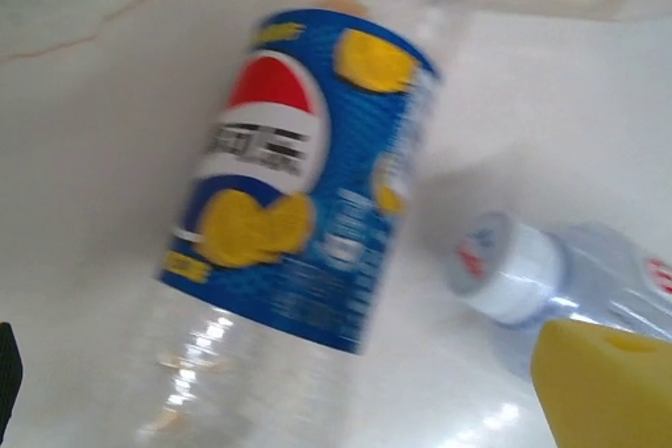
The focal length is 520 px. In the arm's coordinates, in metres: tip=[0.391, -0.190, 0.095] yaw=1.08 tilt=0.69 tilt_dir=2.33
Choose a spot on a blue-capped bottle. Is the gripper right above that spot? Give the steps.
Blue-capped bottle: at (233, 382)
Where the gripper would land: (215, 311)
Gap right in the picture: about 0.006 m
Gap up in the picture: about -0.022 m
Picture right, in the arm's axes = (cos(yaw), sin(yaw)) = (cos(1.08), sin(1.08)) = (0.471, 0.882)
Picture up, in the arm's axes = (-sin(yaw), cos(yaw)) = (-0.882, 0.471)
Move = gap right * picture right + gap up * picture up = 0.006 * (0.471, 0.882) + (-0.022) * (-0.882, 0.471) = (0.022, -0.005) m
Goal = tip + move = (0.391, -0.190) + (0.022, -0.005) = (0.413, -0.195) m
Length of the move = sqrt(0.022^2 + (-0.005)^2) = 0.023 m
Lined up (within 0.02 m)? 0.023 >= 0.02, so no
